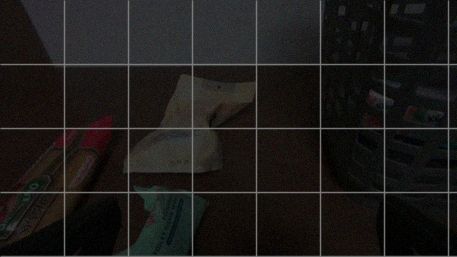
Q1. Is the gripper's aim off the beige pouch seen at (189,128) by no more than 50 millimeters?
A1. Nope

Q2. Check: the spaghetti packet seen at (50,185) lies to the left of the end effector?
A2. Yep

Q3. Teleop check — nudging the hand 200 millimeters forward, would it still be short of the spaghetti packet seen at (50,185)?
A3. Nope

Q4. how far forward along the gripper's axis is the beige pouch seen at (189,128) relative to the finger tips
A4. 231 millimeters

